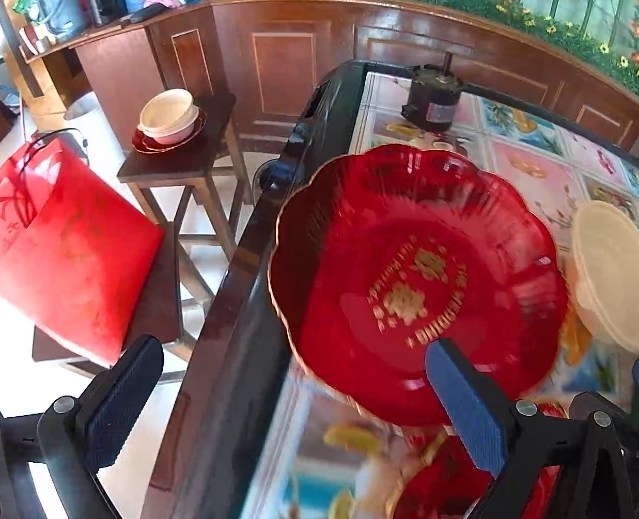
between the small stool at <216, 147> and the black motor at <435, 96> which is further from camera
small stool

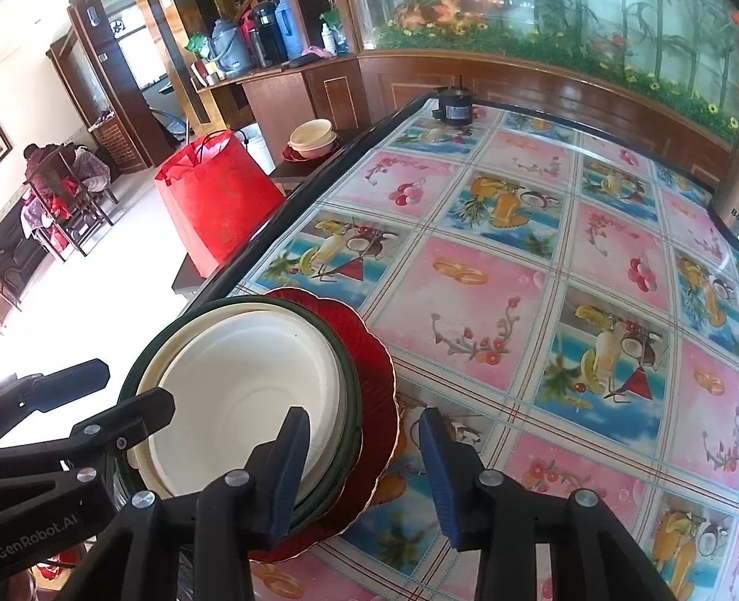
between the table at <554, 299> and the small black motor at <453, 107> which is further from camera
small black motor

